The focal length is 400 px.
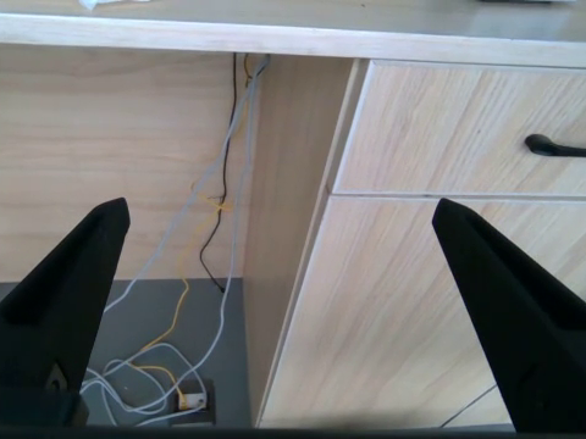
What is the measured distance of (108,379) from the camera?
1.017 meters

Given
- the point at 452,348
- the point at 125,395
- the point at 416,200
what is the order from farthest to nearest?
the point at 125,395
the point at 452,348
the point at 416,200

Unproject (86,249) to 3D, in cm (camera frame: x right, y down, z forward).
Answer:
(-5.2, 0.8, 9.8)

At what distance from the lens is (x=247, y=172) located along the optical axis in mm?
962

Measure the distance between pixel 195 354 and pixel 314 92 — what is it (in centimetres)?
88.5

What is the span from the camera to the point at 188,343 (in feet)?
3.637

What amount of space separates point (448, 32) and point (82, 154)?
2.740 ft

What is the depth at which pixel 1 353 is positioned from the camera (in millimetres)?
69

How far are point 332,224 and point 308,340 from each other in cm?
23.3

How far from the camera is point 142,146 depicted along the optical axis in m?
0.887

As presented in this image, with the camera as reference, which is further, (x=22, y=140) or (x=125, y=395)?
(x=125, y=395)

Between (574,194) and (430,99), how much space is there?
0.558ft

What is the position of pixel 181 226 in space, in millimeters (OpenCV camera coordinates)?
(-299, 21, 1074)

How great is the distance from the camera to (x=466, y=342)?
1.906ft

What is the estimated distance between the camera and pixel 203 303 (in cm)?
118.7

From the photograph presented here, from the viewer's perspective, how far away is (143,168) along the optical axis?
3.043 ft

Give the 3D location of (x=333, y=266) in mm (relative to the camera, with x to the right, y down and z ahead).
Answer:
(42, 50, 428)

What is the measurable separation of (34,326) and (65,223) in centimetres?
108.5

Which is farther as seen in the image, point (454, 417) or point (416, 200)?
point (454, 417)

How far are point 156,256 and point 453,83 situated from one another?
1008mm

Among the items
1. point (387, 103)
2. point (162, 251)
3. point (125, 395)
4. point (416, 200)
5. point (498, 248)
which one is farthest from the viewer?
point (162, 251)

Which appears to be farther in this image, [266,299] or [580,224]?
[266,299]

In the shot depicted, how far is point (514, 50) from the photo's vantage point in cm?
27.7
